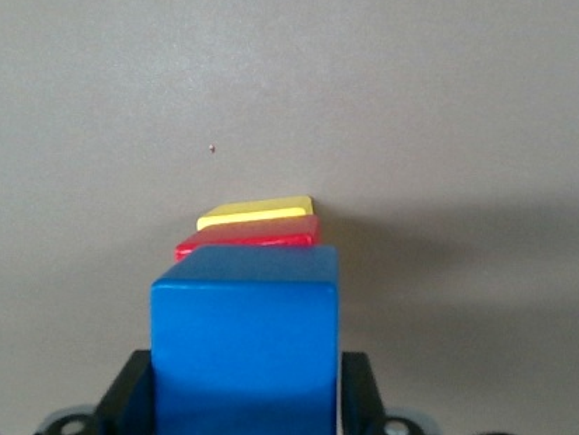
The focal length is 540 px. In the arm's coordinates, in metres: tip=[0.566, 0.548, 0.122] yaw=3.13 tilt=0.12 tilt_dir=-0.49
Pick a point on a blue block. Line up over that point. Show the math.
Blue block: at (246, 366)
Spot straight below the gripper: (253, 382)
Error right in the image ≈ 0.002 m
Error up in the image ≈ 0.014 m
Image right, in the arm's axes = (cos(yaw), sin(yaw)) = (cos(3.13), sin(3.13)) = (-1.000, 0.012)
Image up, in the arm's axes = (-sin(yaw), cos(yaw)) = (-0.012, -1.000)
Move = error right * image right + error up * image up = 0.002 * (-1.000, 0.012) + 0.014 * (-0.012, -1.000) = (-0.002, -0.014) m
New position = tip + move = (0.566, 0.548) + (-0.002, -0.014) = (0.564, 0.534) m
Distance to move = sqrt((-0.002)^2 + (-0.014)^2) = 0.014 m
Lined up already (within 0.02 m)? 0.014 < 0.02, so yes
